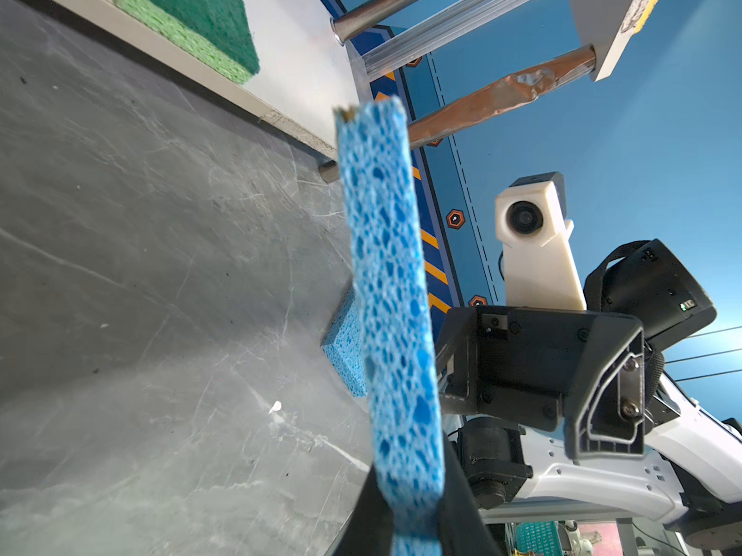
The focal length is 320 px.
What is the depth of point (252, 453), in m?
0.220
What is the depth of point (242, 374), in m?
0.228
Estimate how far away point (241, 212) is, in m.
0.265
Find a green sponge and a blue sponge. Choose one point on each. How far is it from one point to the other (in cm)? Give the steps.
Green sponge: pixel (201, 19), depth ≈ 16.9 cm
Blue sponge: pixel (374, 149), depth ≈ 6.1 cm
Gap in the image plane ≈ 14.8 cm
Depth gap = 16.9 − 6.1 = 10.8 cm
Total distance = √(gap in the image plane² + depth gap²) = √(14.8² + 10.8²) = 18.3 cm
